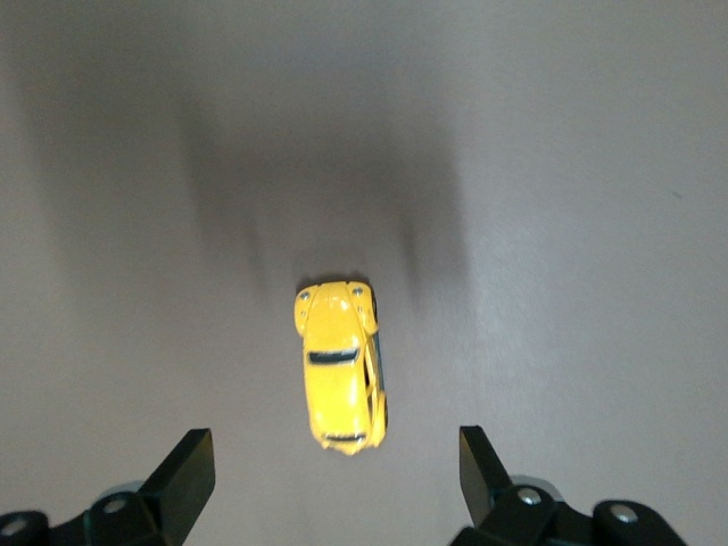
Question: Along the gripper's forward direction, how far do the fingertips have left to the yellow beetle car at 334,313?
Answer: 0.078 m

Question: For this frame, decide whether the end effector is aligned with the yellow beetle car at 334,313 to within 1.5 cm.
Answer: No

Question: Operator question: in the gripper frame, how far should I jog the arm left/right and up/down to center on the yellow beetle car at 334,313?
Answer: Left: 0.006 m, then up: 0.030 m

